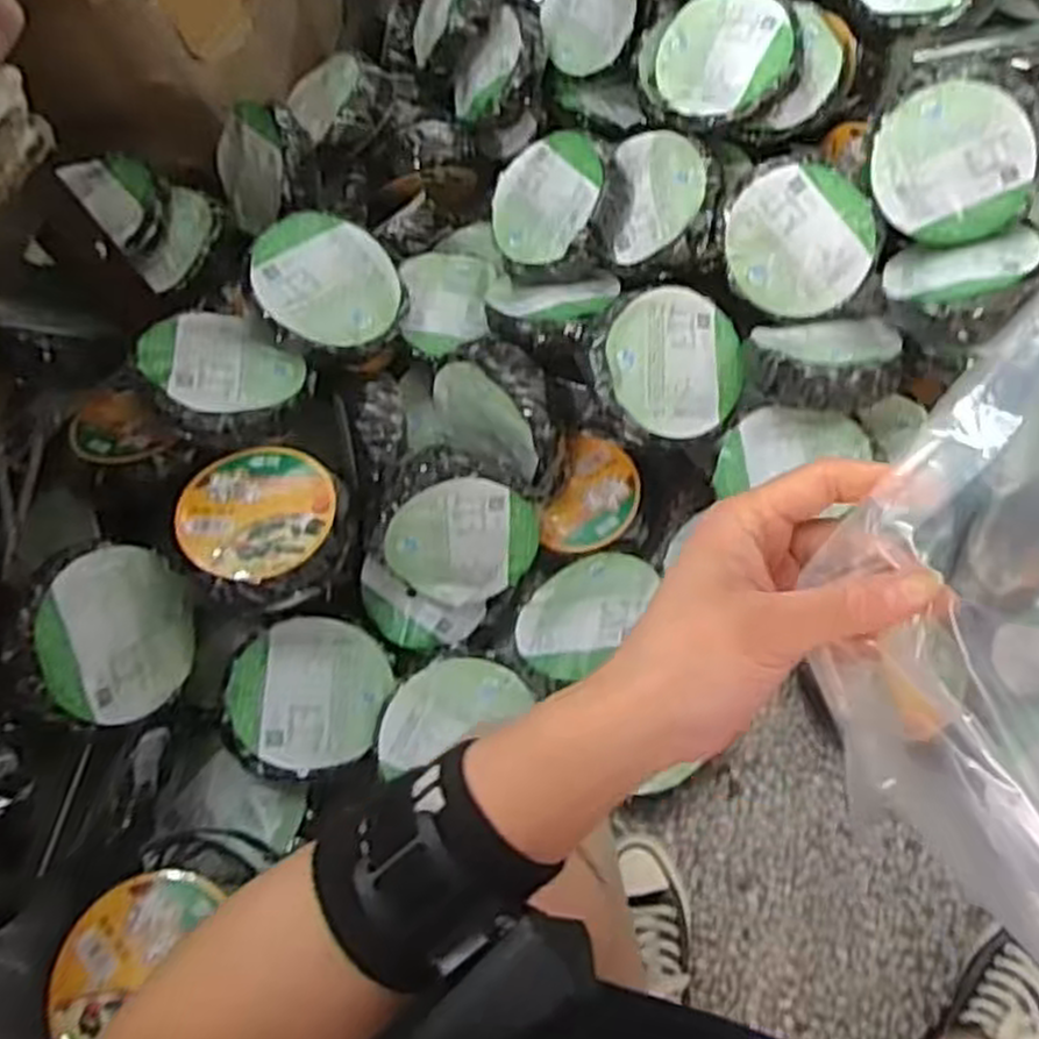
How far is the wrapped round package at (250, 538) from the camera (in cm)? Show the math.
Endpoints: (171, 529), (351, 529)
True span ~ 17.6 cm
Apparent span = 351 - 171 = 180 px
Focal length ~ 920 px
Distance = focal length * true span / apparent span = 920 * 17.6 / 180 = 90.0 cm
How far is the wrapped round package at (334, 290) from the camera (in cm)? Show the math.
Endpoints: (248, 284), (402, 284)
True span ~ 16.8 cm
Apparent span = 402 - 248 = 154 px
Distance = focal length * true span / apparent span = 920 * 16.8 / 154 = 100.4 cm
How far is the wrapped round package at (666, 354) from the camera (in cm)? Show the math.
Endpoints: (668, 285), (669, 442)
True span ~ 16.6 cm
Apparent span = sqrt((669 - 668)**2 + (442 - 285)**2) = 157 px
Distance = focal length * true span / apparent span = 920 * 16.6 / 157 = 97.3 cm
